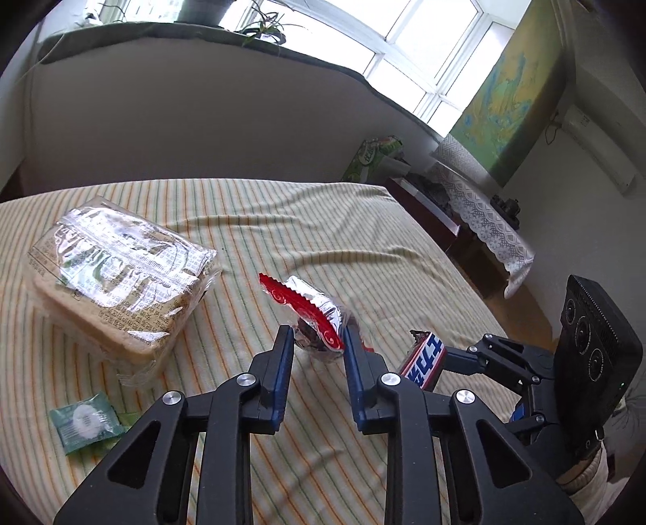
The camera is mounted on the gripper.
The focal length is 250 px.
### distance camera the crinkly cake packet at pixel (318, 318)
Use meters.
Approx. 0.11 m

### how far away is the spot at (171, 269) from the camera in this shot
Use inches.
Approx. 5 in

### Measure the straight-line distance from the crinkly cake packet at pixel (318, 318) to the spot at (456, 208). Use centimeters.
Approx. 119 cm

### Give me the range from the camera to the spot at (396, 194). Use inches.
Approx. 30 in

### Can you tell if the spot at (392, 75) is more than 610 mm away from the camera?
Yes

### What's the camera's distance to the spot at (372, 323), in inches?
Approx. 8 in

